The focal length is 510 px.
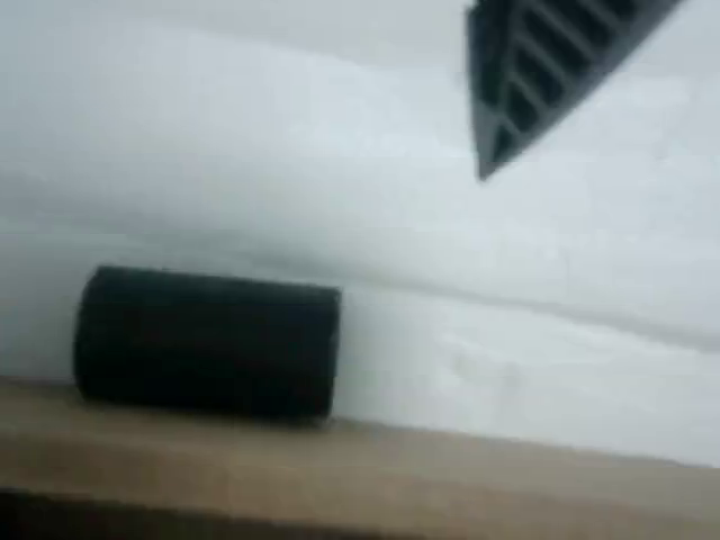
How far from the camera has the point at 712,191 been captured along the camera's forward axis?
138 millimetres

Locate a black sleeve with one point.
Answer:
[209,344]
